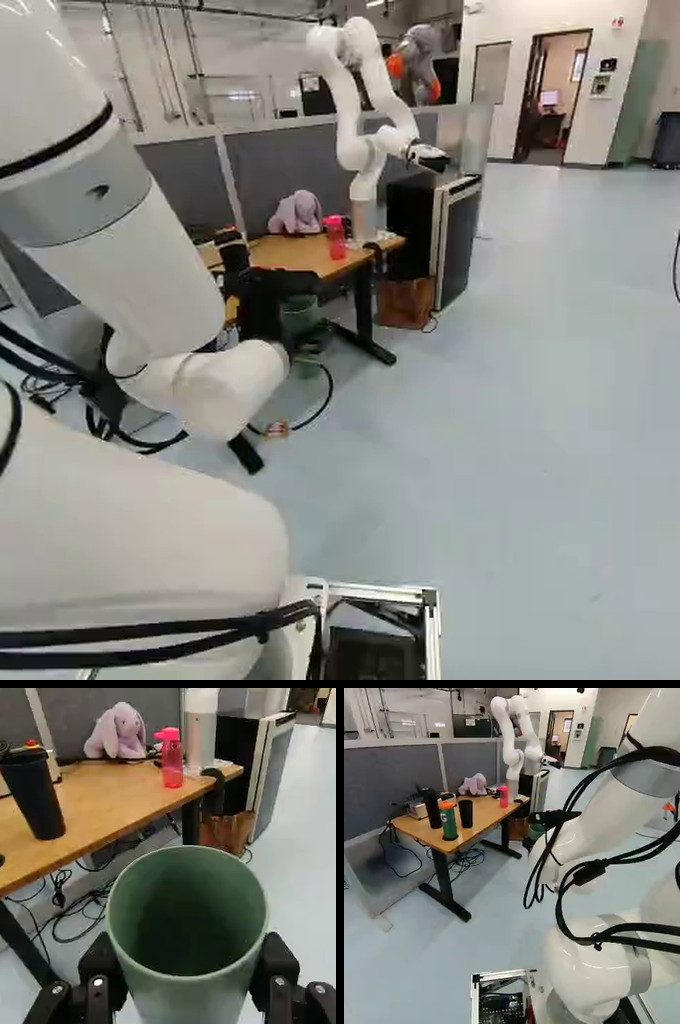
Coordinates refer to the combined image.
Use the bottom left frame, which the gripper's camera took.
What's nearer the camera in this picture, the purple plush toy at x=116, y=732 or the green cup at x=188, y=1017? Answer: The green cup.
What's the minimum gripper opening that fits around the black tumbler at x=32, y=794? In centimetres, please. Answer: 8.2 centimetres.
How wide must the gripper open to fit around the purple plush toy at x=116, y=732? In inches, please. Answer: 8.4 inches.
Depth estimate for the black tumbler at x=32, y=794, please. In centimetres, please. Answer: 48.1 centimetres.
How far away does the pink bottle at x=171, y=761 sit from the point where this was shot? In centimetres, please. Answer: 75.0 centimetres.
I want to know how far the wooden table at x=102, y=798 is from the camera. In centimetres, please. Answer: 72.6 centimetres.
